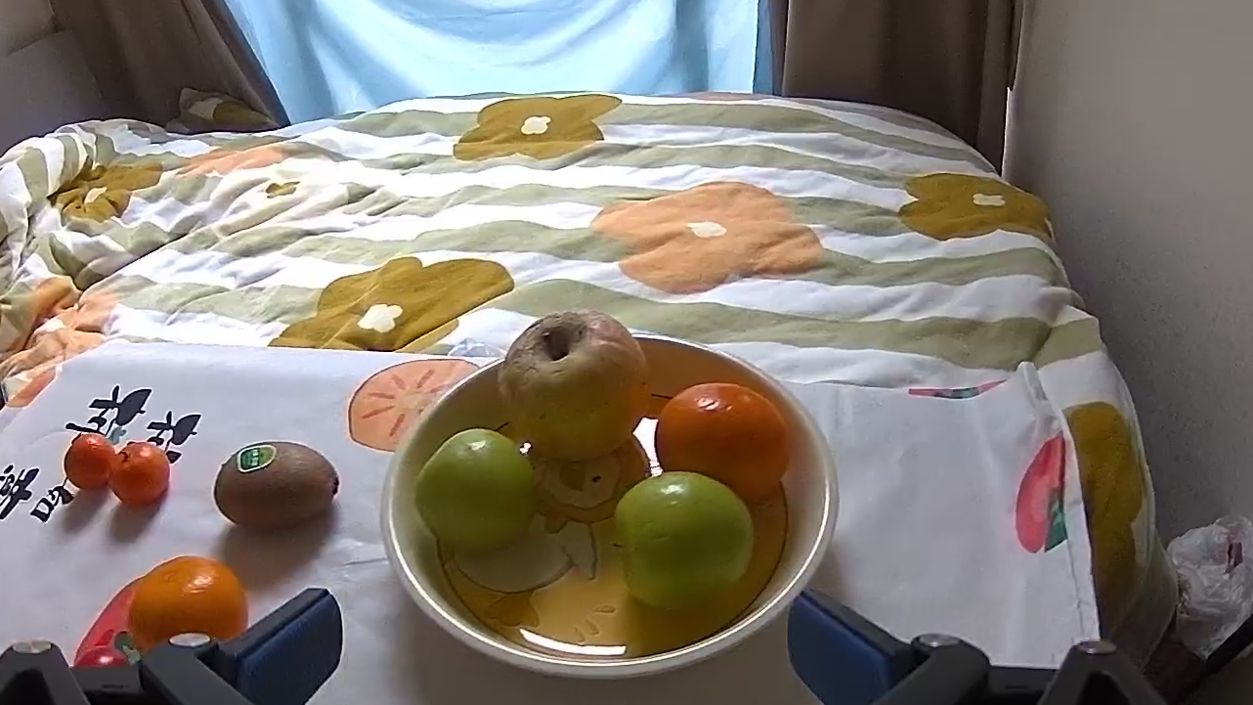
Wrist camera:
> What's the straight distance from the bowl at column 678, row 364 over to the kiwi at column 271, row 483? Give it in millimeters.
Estimated: 217 mm.
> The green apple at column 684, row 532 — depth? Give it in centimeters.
Close to 26.8 cm.
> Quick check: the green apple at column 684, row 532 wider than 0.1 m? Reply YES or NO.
NO
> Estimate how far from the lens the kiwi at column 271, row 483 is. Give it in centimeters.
It's roughly 34.0 cm from the lens.
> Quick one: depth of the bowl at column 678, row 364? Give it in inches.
14.9 in.
